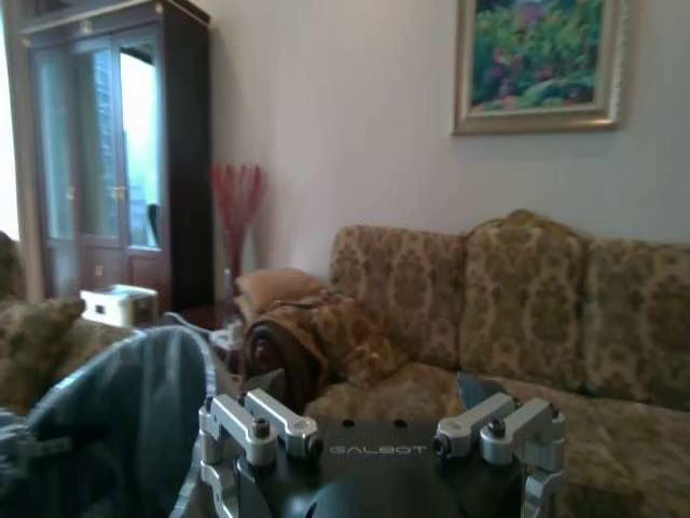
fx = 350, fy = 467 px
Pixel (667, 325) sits 1.43 m from the camera.
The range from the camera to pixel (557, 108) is 1.83 m.
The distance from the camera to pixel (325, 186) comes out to 2.38 m.
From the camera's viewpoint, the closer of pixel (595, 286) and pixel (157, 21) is pixel (595, 286).
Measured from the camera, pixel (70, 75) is 2.73 m away.
